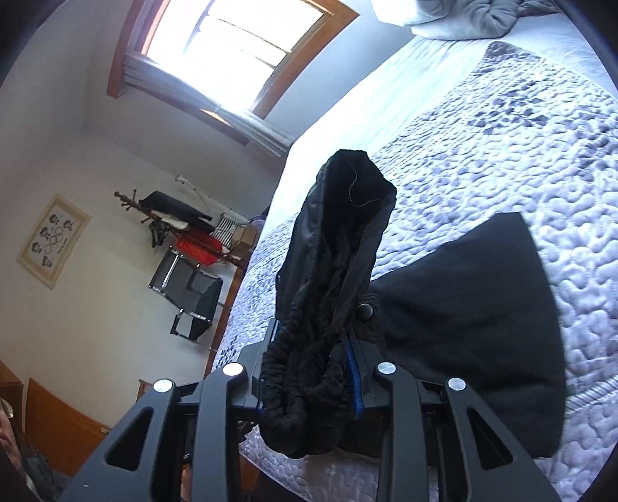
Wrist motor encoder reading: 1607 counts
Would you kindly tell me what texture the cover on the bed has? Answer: A puffy, quilted texture.
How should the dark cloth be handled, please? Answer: Grip gently and avoid snagging it.
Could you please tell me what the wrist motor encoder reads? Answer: The wrist motor encoder reads 1607 counts.
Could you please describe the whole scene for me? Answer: A gripper is holding up part of a dark fabric item over a bed with a pale quilted cover, and more dark fabric lies flat beside it. The view is tilted, showing a bright wood-framed window, a framed picture on the wall and a black chair with a shiny metal frame. Some grey bedding is bunched up at the far end of the bed.
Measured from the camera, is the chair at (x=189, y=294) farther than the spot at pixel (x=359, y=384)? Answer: yes
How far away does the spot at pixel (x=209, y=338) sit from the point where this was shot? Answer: around 2.22 m
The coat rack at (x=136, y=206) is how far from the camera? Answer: around 1.79 m
